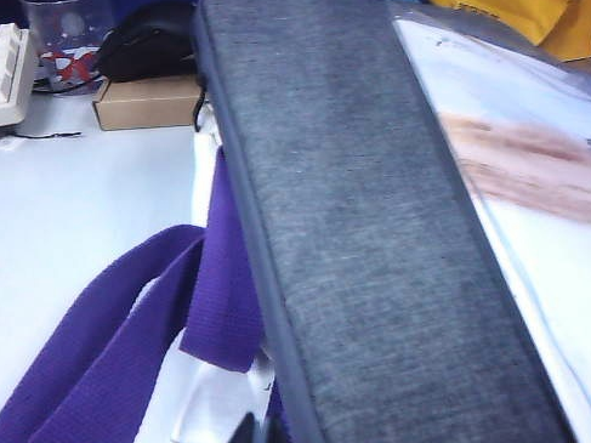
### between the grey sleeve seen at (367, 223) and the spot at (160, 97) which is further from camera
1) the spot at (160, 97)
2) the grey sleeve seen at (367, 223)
1

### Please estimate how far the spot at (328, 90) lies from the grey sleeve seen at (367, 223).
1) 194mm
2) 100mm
2

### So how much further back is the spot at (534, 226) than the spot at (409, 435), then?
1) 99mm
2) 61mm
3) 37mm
2

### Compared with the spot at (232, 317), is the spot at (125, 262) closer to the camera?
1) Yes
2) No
2

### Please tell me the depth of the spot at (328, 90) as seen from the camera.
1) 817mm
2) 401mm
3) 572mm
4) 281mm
4

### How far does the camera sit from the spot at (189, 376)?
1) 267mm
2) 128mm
1

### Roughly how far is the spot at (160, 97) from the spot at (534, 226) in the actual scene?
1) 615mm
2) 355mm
2

